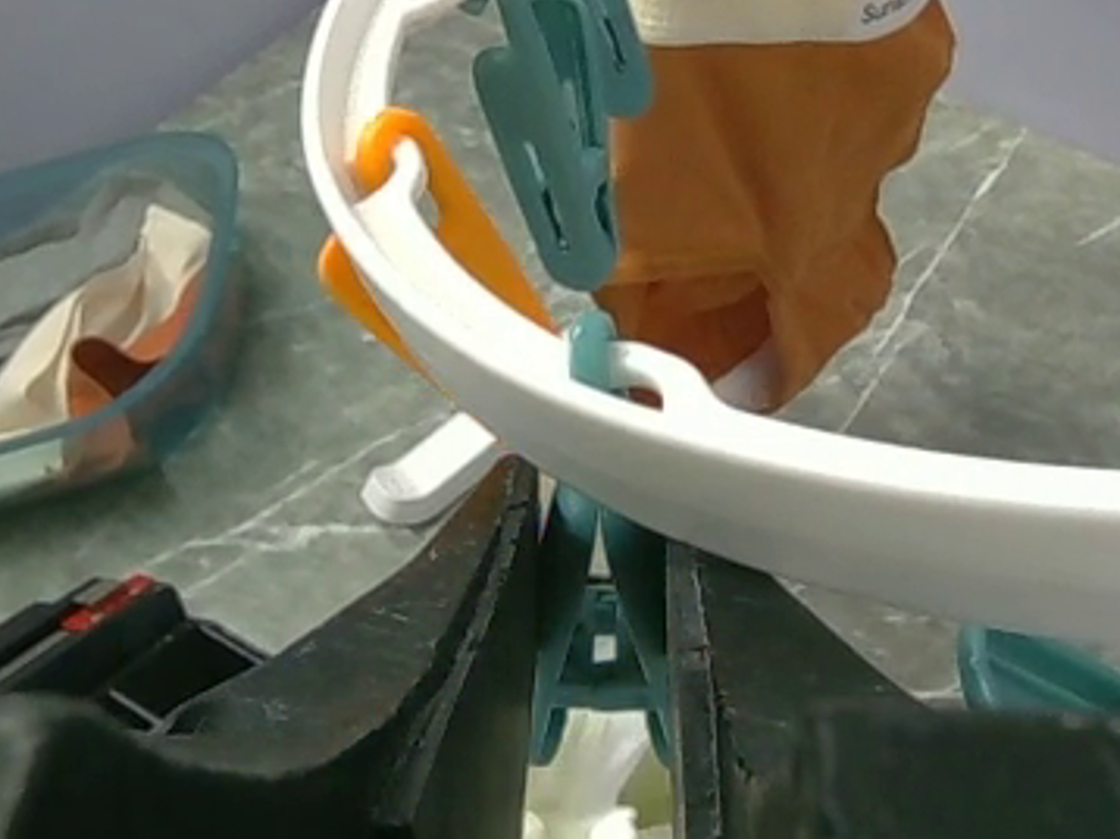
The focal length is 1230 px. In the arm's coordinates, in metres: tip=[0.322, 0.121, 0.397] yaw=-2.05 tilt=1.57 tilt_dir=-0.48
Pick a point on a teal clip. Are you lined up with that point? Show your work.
Teal clip: at (539, 98)
Spot straight below the gripper: (605, 486)
Error right in the picture ≈ -0.016 m
Error up in the picture ≈ 0.084 m
Picture right, in the arm's axes = (cos(yaw), sin(yaw)) = (cos(-2.05), sin(-2.05)) = (-0.461, -0.887)
Picture up, in the arm's axes = (-sin(yaw), cos(yaw)) = (0.887, -0.461)
Move = error right × picture right + error up × picture up = -0.016 × (-0.461, -0.887) + 0.084 × (0.887, -0.461) = (0.082, -0.025) m
Target = tip + move = (0.322, 0.121) + (0.082, -0.025) = (0.404, 0.096) m
Distance to move = √(0.082² + (-0.025)²) = 0.086 m
Lined up (within 0.02 m)? 0.086 ≥ 0.02, so no
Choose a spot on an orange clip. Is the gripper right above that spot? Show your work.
Orange clip: at (470, 230)
Spot straight below the gripper: (605, 486)
Error right in the picture ≈ -0.016 m
Error up in the picture ≈ 0.035 m
Picture right, in the arm's axes = (cos(yaw), sin(yaw)) = (cos(-2.05), sin(-2.05)) = (-0.461, -0.887)
Picture up, in the arm's axes = (-sin(yaw), cos(yaw)) = (0.887, -0.461)
Move = error right × picture right + error up × picture up = -0.016 × (-0.461, -0.887) + 0.035 × (0.887, -0.461) = (0.038, -0.002) m
Target = tip + move = (0.322, 0.121) + (0.038, -0.002) = (0.360, 0.119) m
Distance to move = √(0.038² + (-0.002)²) = 0.038 m
Lined up (within 0.02 m)? 0.038 ≥ 0.02, so no
